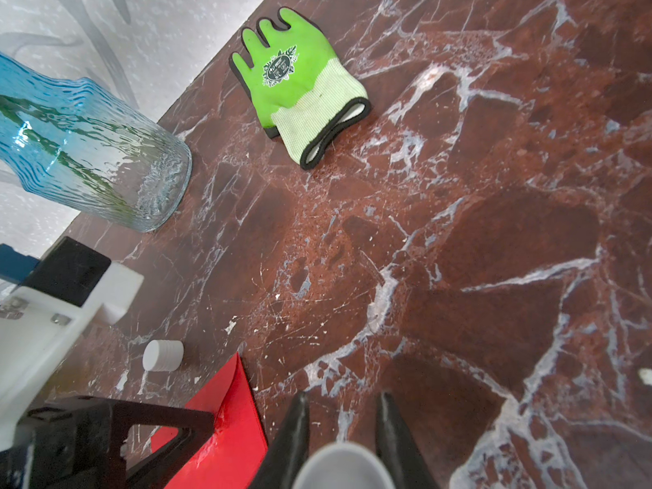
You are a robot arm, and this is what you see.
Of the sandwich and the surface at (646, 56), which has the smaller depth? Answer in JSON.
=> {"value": null}
How far into the scene is the surface at (348, 320), counting from the camera (inches)? A rough figure will do. Answer in JSON.
=> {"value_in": 7}
Point to the white ribbed cap. Answer in JSON.
=> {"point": [162, 355]}
Along the viewing direction, how far away is the surface at (18, 157) (inches)? A rough figure will do. Answer in JSON.
=> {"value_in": 11}
